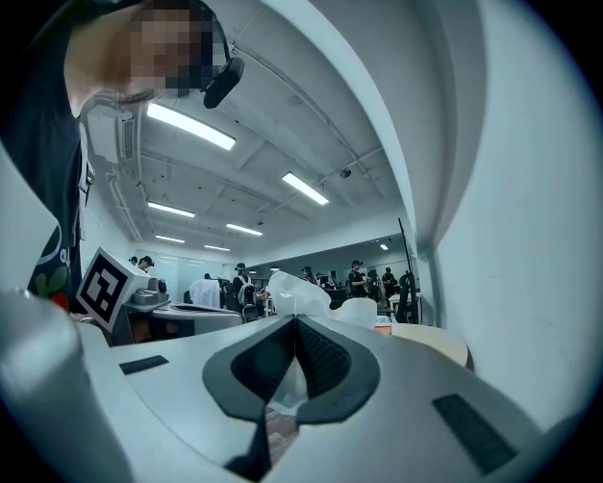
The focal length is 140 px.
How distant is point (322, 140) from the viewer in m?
2.093

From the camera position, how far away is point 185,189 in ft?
10.701

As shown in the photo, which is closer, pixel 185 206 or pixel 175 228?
pixel 185 206

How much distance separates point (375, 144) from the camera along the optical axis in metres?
1.955

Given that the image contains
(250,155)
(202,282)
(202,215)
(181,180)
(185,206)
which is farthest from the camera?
(202,215)

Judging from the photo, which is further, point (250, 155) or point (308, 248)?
point (308, 248)

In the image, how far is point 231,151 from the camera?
2.293 m

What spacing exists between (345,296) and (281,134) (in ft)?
8.601

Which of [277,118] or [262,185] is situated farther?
[262,185]

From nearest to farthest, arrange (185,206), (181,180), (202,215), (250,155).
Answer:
(250,155) → (181,180) → (185,206) → (202,215)

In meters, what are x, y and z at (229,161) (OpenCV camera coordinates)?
(-1.436, -1.604, 2.500)

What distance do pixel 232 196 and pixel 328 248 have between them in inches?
126.07

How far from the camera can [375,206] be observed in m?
3.536

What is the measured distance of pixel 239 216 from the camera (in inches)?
193.76

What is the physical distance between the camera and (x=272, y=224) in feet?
18.502

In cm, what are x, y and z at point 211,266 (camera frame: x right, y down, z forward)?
(-378.7, 103.3, 546.6)

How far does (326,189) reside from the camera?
11.066ft

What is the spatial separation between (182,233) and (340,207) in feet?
21.197

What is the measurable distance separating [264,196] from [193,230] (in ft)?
13.567

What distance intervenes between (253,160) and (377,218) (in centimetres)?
320.3

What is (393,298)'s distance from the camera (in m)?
2.359

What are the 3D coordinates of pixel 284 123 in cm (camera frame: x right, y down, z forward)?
(-25.4, -175.2, 179.8)

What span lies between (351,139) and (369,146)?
0.353 meters
